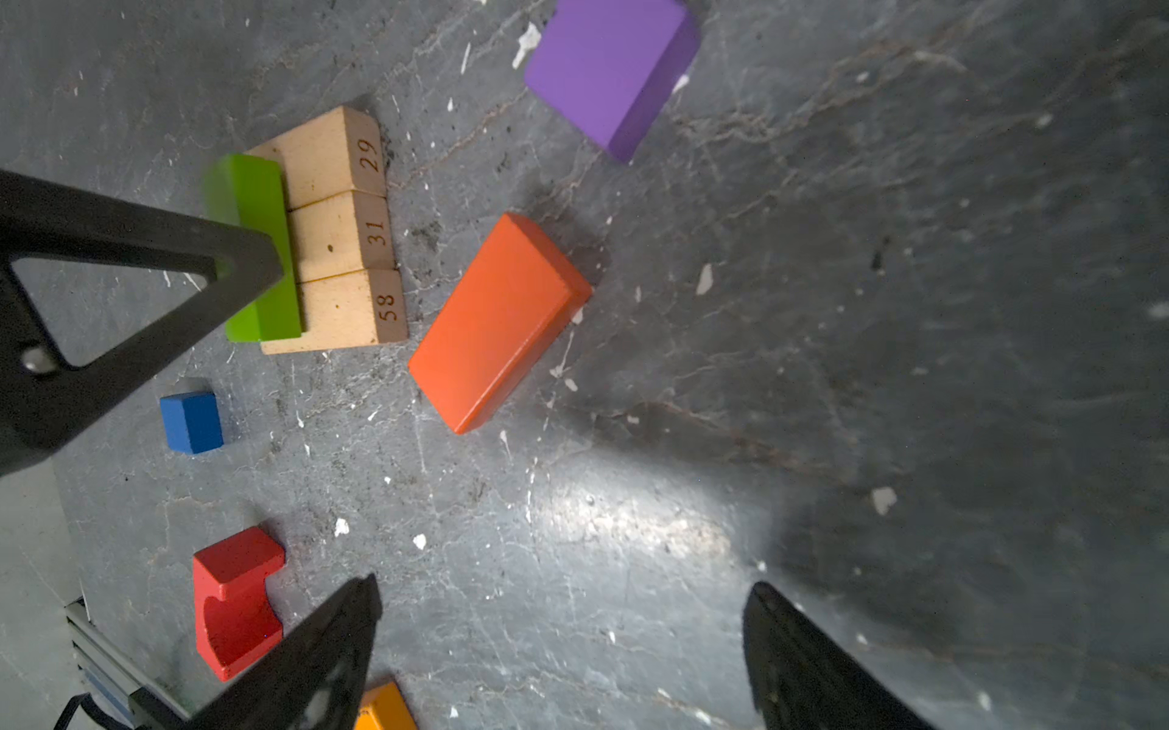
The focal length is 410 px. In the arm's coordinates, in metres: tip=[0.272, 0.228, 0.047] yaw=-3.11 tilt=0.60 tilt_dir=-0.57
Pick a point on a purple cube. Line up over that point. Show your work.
Purple cube: at (614, 54)
Spot straight below the gripper: (612, 525)
Gap right in the image ≈ 0.006 m
Gap up in the image ≈ 0.115 m
Image right, in the arm's axes = (cos(yaw), sin(yaw)) = (cos(-3.11), sin(-3.11)) = (-1.000, -0.032)
Image up, in the arm's axes = (-sin(yaw), cos(yaw)) = (0.032, -1.000)
Move = gap right · image right + gap up · image up = 0.006 · (-1.000, -0.032) + 0.115 · (0.032, -1.000) = (-0.002, -0.115) m
Goal = tip + move = (0.272, 0.228) + (-0.002, -0.115) = (0.270, 0.113) m
Length of the move = √((-0.002)² + (-0.115)²) = 0.115 m
Lined up before moving (within 0.02 m)? 0.115 ≥ 0.02, so no
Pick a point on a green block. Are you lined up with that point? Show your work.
Green block: at (241, 184)
Spot straight below the gripper: (612, 525)
Gap right in the image ≈ -0.123 m
Gap up in the image ≈ 0.101 m
Image right, in the arm's axes = (cos(yaw), sin(yaw)) = (cos(-3.11), sin(-3.11)) = (-1.000, -0.032)
Image up, in the arm's axes = (-sin(yaw), cos(yaw)) = (0.032, -1.000)
Move = gap right · image right + gap up · image up = -0.123 · (-1.000, -0.032) + 0.101 · (0.032, -1.000) = (0.126, -0.097) m
Goal = tip + move = (0.272, 0.228) + (0.126, -0.097) = (0.398, 0.131) m
Length of the move = √(0.126² + (-0.097)²) = 0.159 m
Lined up (within 0.02 m)? 0.159 ≥ 0.02, so no
